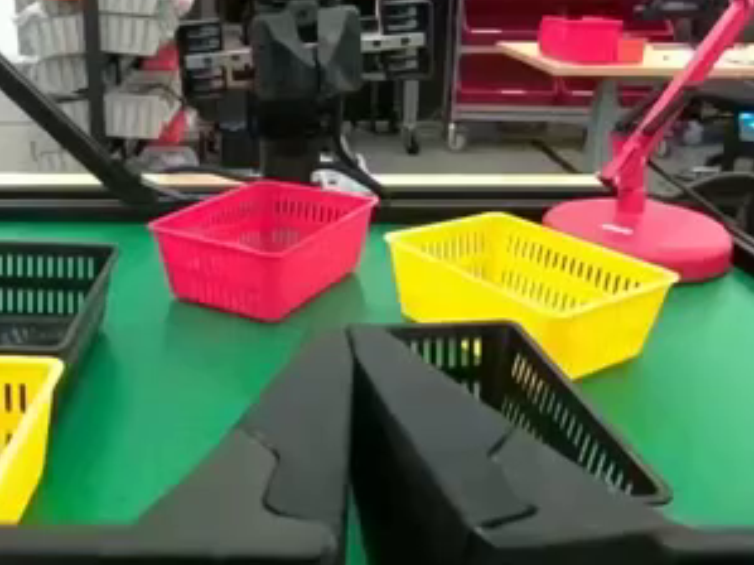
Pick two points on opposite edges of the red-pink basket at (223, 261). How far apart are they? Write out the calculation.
Real size ≈ 16.2 cm
Opposite edges: (149, 229), (355, 266)
Size in pixels = √((355 - 149)² + (266 - 229)²) = 209 px
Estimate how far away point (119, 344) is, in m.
0.526
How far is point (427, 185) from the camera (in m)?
0.812
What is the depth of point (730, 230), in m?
0.667
